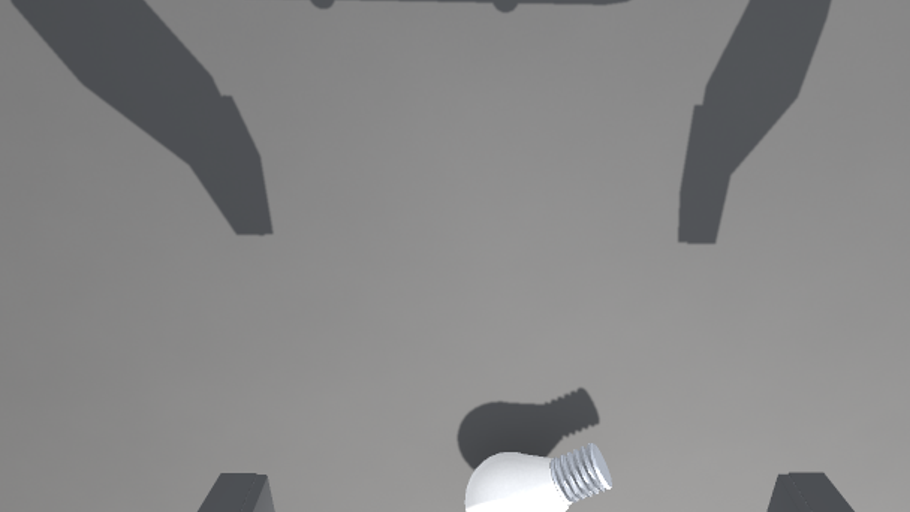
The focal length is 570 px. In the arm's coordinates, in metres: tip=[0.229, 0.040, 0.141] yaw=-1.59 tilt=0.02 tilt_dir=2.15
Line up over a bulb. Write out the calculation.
Bulb: at (530, 494)
Where the gripper would land: (510, 340)
Error right in the image: about 0.006 m
Error up in the image: about -0.038 m
Image right, in the arm's axes = (cos(yaw), sin(yaw)) = (cos(-1.59), sin(-1.59)) = (-0.019, -1.000)
Image up, in the arm's axes = (-sin(yaw), cos(yaw)) = (1.000, -0.019)
Move = error right * image right + error up * image up = 0.006 * (-0.019, -1.000) + (-0.038) * (1.000, -0.019) = (-0.038, -0.005) m
Goal = tip + move = (0.229, 0.040) + (-0.038, -0.005) = (0.191, 0.035) m
Distance to move = sqrt((-0.038)^2 + (-0.005)^2) = 0.038 m
Lined up before the move (within 0.02 m)? 0.038 >= 0.02, so no
